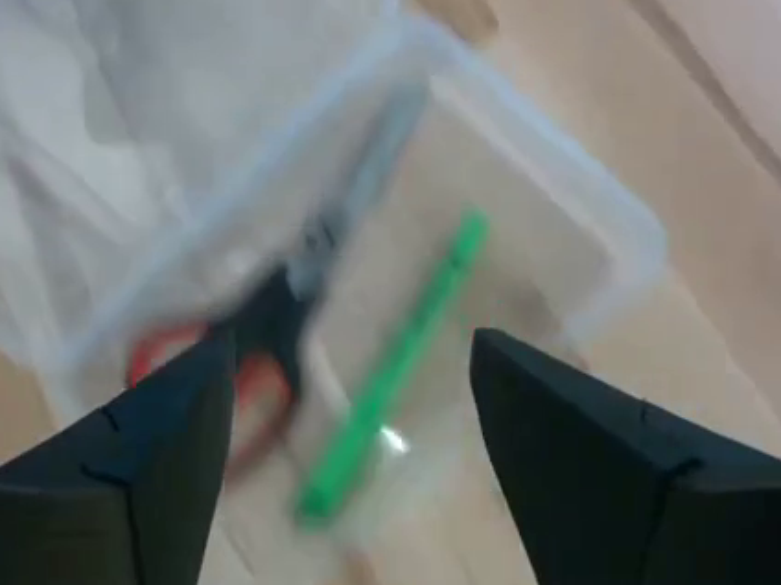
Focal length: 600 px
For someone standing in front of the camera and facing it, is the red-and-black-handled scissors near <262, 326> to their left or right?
Right.
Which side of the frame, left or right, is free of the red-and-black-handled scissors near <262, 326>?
Right.
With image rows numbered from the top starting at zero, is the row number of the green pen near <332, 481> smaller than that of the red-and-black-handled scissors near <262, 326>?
No.
